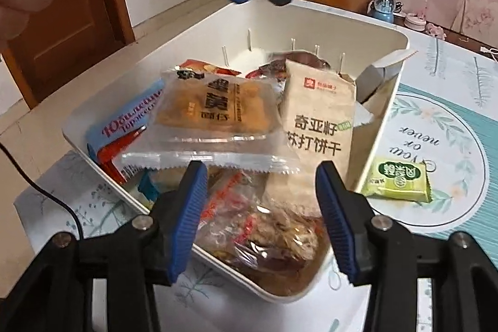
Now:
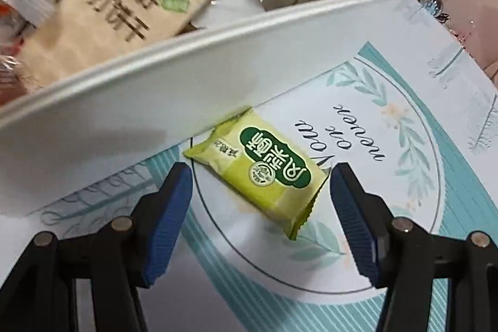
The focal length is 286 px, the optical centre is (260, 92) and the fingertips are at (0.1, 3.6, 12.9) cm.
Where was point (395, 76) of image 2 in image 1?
[416, 91]
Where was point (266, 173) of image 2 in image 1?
[402, 180]
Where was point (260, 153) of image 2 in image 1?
[393, 173]
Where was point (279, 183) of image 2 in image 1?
[409, 180]
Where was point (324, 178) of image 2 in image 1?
[424, 167]
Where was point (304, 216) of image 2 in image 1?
[428, 188]
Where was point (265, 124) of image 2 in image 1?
[384, 158]
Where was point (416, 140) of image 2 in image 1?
[447, 121]
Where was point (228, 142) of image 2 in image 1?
[376, 177]
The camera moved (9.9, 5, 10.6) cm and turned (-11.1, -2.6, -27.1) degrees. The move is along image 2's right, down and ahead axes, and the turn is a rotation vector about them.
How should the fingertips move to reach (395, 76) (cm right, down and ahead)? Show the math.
In image 1: (416, 91)
Lens distortion: too large to triangulate
Depth by eye ≈ 24.8 cm
Right of the camera ≈ 12.7 cm
Down from the camera ≈ -1.6 cm
From the fingertips = (right, down, depth) − fingertips = (12.7, -1.6, 24.8) − (0.1, 3.6, 12.9) = (12.6, -5.2, 11.9) cm
Between the fingers? no
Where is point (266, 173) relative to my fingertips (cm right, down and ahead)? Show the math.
In image 1: (402, 180)
Lens distortion: too large to triangulate
Depth by eye ≈ 14.3 cm
Right of the camera ≈ 0.3 cm
Down from the camera ≈ 4.2 cm
From the fingertips = (right, down, depth) − fingertips = (0.3, 4.2, 14.3) − (0.1, 3.6, 12.9) = (0.2, 0.6, 1.4) cm
Between the fingers? maybe
